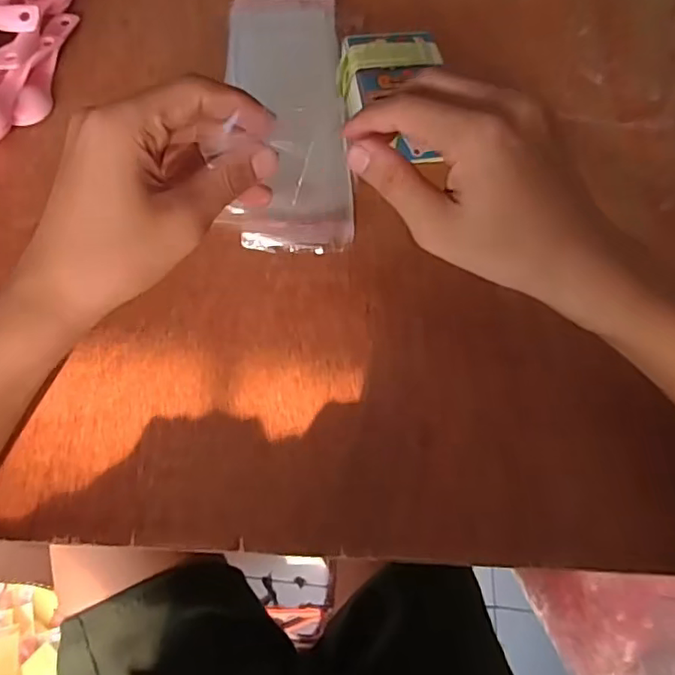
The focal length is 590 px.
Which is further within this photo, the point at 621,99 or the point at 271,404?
the point at 621,99

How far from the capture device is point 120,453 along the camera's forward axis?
0.302m

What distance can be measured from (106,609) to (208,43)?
415 mm

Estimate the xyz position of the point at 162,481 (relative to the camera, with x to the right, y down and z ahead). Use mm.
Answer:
(-91, 73, 299)

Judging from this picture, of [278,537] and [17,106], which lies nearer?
[278,537]

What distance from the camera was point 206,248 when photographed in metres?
0.351

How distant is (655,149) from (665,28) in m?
0.133

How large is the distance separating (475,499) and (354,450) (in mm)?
64

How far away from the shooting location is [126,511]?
11.44 inches

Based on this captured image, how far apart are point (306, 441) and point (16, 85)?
0.304 metres

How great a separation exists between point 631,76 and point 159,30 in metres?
0.360

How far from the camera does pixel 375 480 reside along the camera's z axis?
31.3 cm

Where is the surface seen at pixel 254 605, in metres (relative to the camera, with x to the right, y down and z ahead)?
(-0.072, 0.218, 0.501)

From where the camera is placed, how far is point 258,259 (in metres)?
0.355

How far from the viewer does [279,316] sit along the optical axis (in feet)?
1.124

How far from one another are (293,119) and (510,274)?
0.671ft

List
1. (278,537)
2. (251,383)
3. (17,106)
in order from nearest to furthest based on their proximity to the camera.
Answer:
(278,537) → (251,383) → (17,106)

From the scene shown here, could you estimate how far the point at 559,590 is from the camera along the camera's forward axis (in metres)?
0.604

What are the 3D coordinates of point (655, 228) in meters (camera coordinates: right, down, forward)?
(0.203, -0.073, 0.406)

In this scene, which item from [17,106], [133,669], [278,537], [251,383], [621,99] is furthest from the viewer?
[621,99]

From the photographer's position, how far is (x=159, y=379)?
1.050 feet

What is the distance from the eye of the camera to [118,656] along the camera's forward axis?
399 mm
